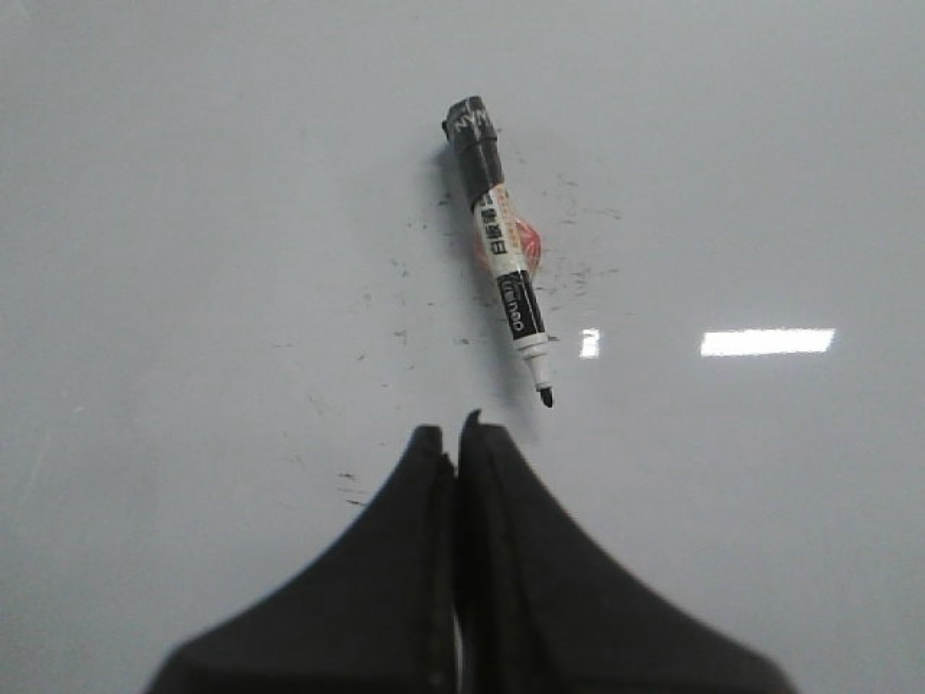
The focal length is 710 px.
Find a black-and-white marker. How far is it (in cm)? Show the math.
Location: (503, 249)
Edge pixels: (460, 102), (549, 373)
Apparent span = √((549 - 460)² + (373 - 102)²) = 285 px
Actual span ≈ 12.1 cm
Distance = focal length × actual span / apparent span = 710 × 12.1 / 285 = 30.1 cm
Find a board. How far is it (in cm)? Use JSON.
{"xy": [172, 217], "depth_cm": 34.6}
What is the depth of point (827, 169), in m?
0.32
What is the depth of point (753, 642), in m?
0.30
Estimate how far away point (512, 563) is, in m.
0.07
